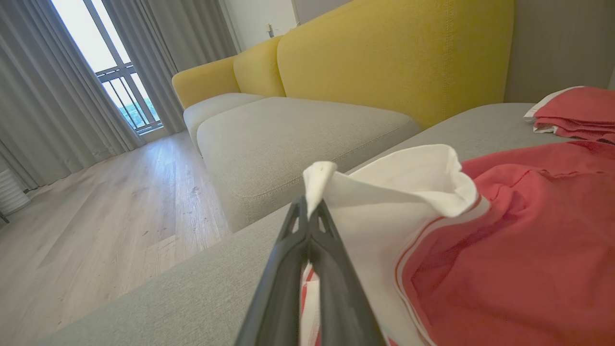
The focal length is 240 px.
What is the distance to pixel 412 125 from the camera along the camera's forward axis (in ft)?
2.073

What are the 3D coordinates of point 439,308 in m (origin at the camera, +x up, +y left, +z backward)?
(-0.084, -0.089, -0.155)

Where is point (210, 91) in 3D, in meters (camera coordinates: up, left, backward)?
(0.934, 0.983, -2.360)

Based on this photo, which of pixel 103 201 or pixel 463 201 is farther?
pixel 103 201

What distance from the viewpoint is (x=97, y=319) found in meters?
0.257

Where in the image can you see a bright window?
[110,62]

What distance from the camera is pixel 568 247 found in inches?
5.87

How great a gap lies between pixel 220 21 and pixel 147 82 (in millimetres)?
1197

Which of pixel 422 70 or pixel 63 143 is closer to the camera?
pixel 422 70

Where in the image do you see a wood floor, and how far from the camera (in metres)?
(105, 230), 1.239 metres

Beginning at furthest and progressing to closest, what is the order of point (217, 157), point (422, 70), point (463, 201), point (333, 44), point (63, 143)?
point (63, 143), point (333, 44), point (217, 157), point (422, 70), point (463, 201)

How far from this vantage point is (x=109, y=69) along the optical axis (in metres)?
2.701

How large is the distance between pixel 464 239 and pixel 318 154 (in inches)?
15.88

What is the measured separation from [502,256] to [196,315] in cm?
25.8

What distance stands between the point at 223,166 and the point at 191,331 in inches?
19.41

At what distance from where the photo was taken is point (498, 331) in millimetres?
135

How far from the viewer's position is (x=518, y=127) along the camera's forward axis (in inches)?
14.44

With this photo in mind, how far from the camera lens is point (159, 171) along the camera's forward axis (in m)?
1.880

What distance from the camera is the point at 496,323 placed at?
0.456ft
